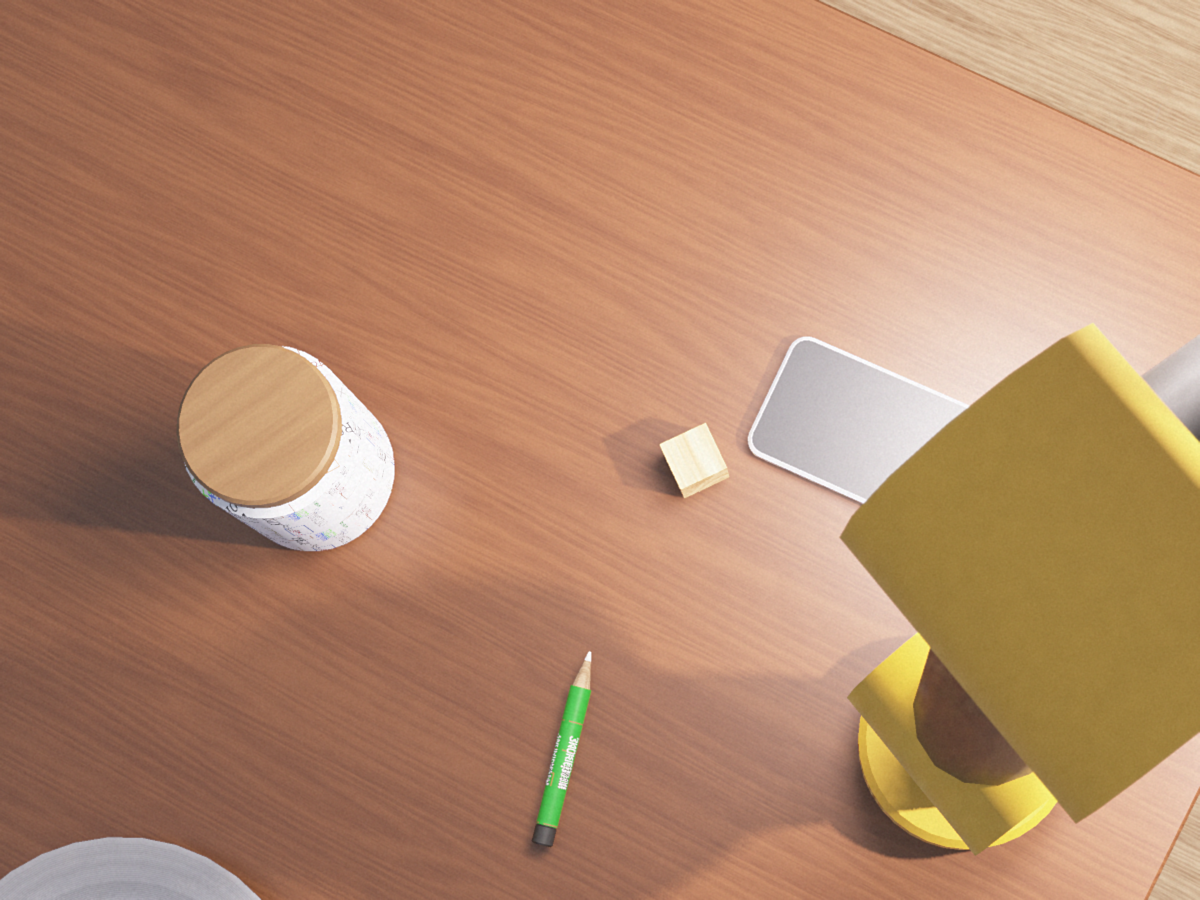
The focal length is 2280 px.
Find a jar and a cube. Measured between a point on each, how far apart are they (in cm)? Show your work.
Jar: pixel (284, 447), depth ≈ 113.6 cm
Cube: pixel (694, 460), depth ≈ 122.3 cm
Difference across the image ≈ 20.8 cm
Depth difference = 122.3 - 113.6 = 8.7 cm
Straight-line distance = sqrt(difference across the image^2 + depth difference^2) = sqrt(20.8^2 + 8.7^2) = 22.5 cm
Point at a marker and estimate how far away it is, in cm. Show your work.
Position in the image: (563, 757)
Opposite edges: (541, 844), (589, 652)
Apparent size = sqrt((589 - 541)^2 + (844 - 652)^2) = 198 px
Actual size ≈ 10.5 cm
Distance from the camera = focal length * actual size / apparent size = 2280 * 10.5 / 198 = 120.9 cm
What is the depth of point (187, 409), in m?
1.145
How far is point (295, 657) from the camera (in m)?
1.253
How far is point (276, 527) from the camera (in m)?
1.179
